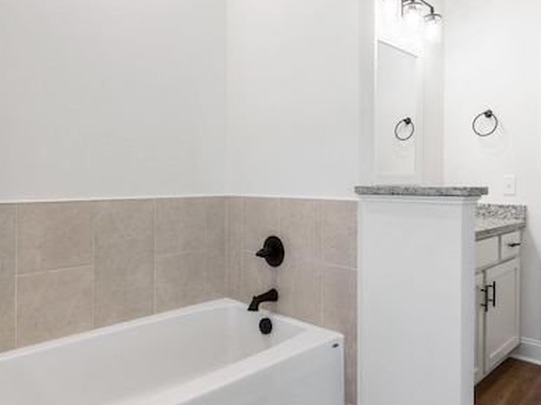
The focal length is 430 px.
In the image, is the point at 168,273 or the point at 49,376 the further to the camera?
the point at 168,273

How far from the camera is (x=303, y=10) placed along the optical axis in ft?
6.35

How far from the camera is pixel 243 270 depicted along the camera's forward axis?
2.30m

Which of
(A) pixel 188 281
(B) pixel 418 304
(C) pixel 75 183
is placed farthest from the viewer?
(A) pixel 188 281

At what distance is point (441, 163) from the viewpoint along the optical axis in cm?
288

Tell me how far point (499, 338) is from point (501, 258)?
0.44 meters

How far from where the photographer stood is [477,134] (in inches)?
106

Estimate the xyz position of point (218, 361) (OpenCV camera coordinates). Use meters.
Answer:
(-0.25, 0.78, 2.20)

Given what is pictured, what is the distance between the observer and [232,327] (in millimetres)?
2261

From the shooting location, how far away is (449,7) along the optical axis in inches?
111

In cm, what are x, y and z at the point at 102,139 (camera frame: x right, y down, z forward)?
(-72, -28, 194)

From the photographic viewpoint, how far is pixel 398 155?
8.41ft

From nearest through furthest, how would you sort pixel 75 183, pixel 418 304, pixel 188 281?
1. pixel 418 304
2. pixel 75 183
3. pixel 188 281

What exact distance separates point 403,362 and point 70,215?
1.46 metres

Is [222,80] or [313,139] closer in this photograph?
[313,139]

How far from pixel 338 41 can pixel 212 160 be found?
93cm

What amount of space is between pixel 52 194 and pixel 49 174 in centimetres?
8

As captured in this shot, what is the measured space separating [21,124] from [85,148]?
0.24 metres

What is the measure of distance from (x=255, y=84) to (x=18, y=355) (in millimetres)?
1517

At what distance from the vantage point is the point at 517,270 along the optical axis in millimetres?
2438

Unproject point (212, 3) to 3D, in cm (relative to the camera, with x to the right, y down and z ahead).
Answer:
(-30, -107, 227)

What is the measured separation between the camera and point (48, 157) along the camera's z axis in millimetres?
1812

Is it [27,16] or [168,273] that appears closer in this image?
[27,16]
